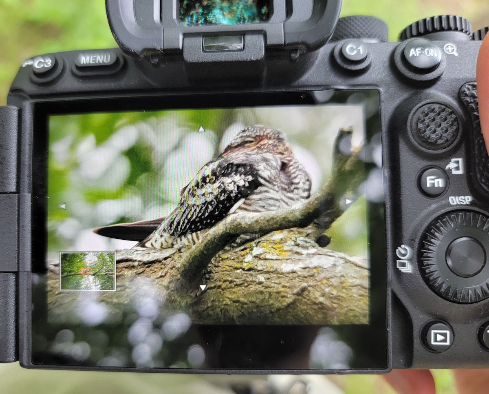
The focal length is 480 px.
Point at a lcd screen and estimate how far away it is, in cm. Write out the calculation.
Position in the image: (213, 237)
Edge pixels: (45, 259), (382, 213)
Span in pixels = √((382 − 45)² + (259 − 213)²) = 340 px
Physical span ≈ 6.5 cm
Distance = focal length × physical span ÷ span in pixels = 480 × 6.5 ÷ 340 = 9.2 cm
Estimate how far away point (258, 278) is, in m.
0.090
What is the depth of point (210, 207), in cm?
9.2
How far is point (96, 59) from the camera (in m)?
0.093
